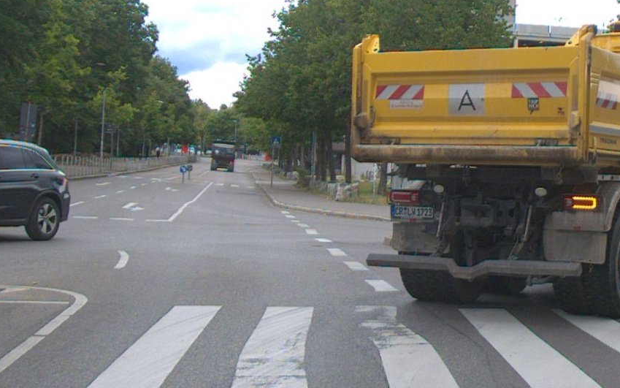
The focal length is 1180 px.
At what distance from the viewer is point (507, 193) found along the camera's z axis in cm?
1186

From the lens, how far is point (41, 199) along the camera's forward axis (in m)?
20.8

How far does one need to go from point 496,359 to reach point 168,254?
34.1 ft

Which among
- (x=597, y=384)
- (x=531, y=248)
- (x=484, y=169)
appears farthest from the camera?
(x=484, y=169)

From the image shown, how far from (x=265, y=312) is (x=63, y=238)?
1011cm

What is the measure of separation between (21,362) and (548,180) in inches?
207

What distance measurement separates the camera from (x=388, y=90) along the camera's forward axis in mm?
11805

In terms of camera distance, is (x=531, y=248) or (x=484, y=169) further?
(x=484, y=169)

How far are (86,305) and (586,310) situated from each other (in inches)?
200

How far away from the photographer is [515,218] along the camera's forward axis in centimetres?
1152

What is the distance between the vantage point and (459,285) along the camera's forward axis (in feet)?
41.2

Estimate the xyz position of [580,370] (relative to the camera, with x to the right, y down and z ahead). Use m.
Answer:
(2.04, 1.27, 8.78)

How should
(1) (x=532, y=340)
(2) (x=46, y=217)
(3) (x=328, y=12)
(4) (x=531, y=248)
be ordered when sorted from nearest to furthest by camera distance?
1. (1) (x=532, y=340)
2. (4) (x=531, y=248)
3. (2) (x=46, y=217)
4. (3) (x=328, y=12)

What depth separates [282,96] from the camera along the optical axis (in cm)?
6022

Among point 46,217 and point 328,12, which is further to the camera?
point 328,12

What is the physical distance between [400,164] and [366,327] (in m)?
1.96

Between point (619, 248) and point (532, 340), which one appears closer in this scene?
point (532, 340)

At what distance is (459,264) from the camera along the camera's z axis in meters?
12.5

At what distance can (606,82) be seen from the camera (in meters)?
11.0

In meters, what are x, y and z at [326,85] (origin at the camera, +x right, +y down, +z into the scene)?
(0.74, -4.51, 51.16)

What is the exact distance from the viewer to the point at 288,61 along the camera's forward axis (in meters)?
64.2

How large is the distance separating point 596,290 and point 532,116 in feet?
6.06

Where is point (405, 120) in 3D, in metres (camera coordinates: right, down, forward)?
(0.96, -0.70, 11.76)
